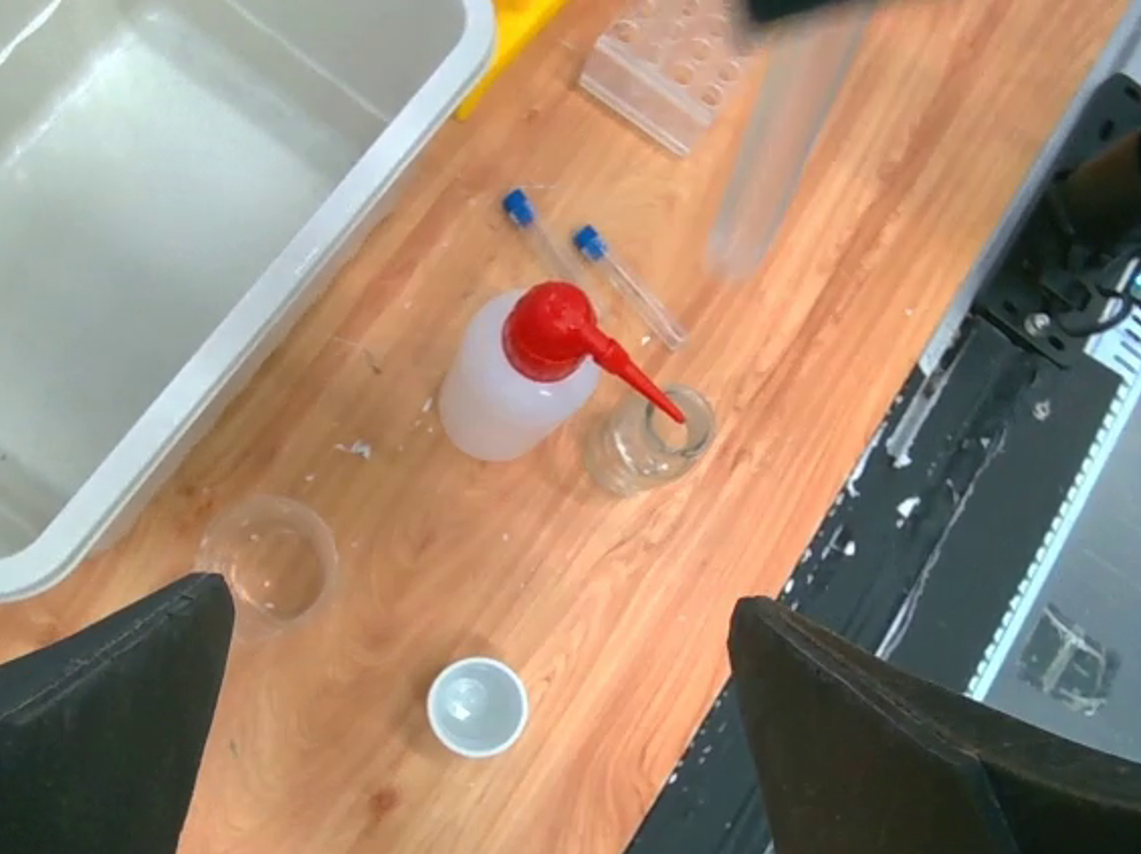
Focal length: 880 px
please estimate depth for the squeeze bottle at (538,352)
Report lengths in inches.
The camera is 12.7 in from the squeeze bottle at (538,352).
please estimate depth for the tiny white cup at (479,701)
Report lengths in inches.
The camera is 16.0 in from the tiny white cup at (479,701).
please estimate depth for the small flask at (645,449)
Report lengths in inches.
The camera is 16.1 in from the small flask at (645,449).
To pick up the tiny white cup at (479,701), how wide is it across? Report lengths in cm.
Around 4.5 cm, I'd say.
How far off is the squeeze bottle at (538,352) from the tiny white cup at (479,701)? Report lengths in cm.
~17.3 cm
